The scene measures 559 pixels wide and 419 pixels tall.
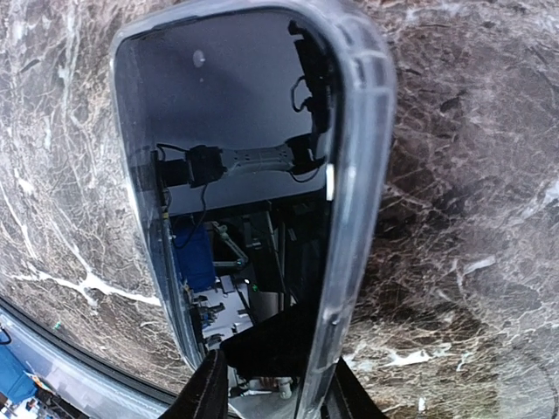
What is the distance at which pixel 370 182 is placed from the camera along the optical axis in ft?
0.23

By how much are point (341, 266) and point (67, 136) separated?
0.361 ft

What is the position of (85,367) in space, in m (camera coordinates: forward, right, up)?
(0.254, -0.205, -0.174)

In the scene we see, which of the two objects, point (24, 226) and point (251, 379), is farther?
point (24, 226)

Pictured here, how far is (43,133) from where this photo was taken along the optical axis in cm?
10.0

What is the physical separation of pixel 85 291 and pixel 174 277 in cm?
9.7

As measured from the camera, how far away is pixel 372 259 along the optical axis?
8.8 cm

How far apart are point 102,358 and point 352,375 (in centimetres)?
23.4

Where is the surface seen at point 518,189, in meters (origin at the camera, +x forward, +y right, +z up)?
(0.064, 0.069, 0.006)

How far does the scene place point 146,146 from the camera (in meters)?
0.09

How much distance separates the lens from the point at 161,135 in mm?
83

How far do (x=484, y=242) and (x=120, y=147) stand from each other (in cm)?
12.1

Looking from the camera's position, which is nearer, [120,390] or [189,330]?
[189,330]

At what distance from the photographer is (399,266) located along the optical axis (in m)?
0.09

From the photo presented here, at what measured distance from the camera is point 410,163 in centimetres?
7.0

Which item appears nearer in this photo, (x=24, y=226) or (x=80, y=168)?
(x=80, y=168)

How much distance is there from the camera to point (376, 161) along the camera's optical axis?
0.220 feet
